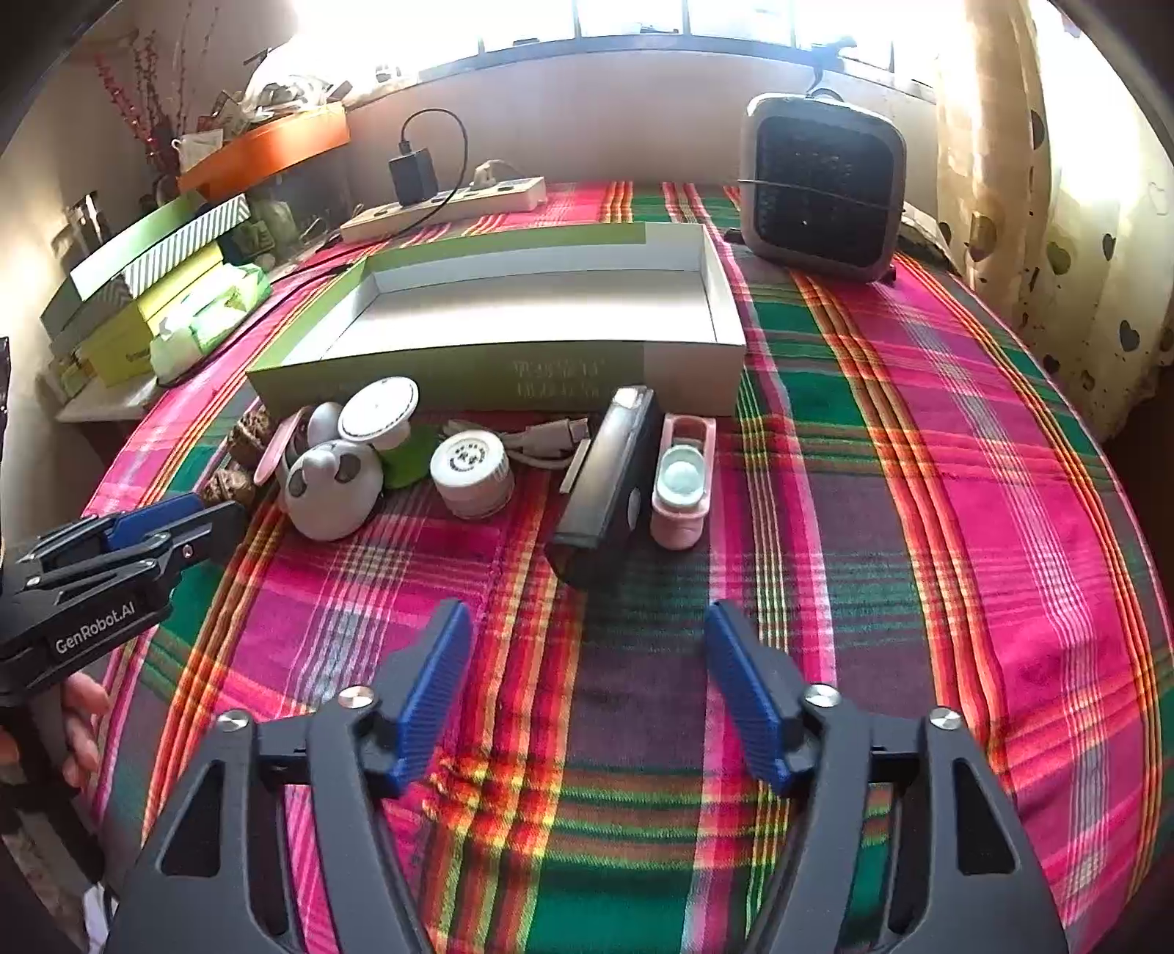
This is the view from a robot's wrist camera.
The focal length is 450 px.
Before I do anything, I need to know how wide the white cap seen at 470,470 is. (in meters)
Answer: 0.026
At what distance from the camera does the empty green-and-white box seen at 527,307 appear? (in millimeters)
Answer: 250
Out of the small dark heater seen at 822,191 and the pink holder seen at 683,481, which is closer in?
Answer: pink holder
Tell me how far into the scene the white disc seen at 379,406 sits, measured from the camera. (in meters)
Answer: 0.155
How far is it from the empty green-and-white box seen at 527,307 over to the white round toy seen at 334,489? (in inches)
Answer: 6.2
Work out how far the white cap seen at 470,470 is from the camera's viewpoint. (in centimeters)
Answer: 14.8
